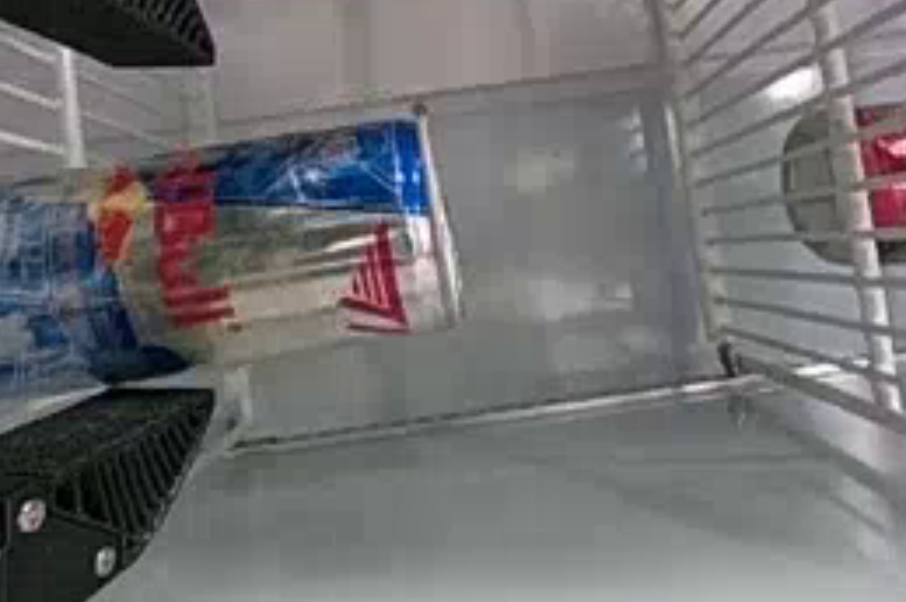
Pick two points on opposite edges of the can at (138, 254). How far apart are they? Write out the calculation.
True size ≈ 4.6 cm
Opposite edges: (124, 169), (158, 373)
Size in the image = √((158 − 124)² + (373 − 169)²) = 207 px
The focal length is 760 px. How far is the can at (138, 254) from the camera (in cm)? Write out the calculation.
Distance from the camera = focal length × true size / size in the image = 760 × 4.6 / 207 = 16.9 cm
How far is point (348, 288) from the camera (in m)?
0.16
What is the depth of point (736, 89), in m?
0.45
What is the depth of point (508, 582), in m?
0.21
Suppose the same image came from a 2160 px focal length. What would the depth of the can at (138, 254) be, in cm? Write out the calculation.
Distance from the camera = focal length × true size / size in the image = 2160 × 4.6 / 207 = 48.0 cm
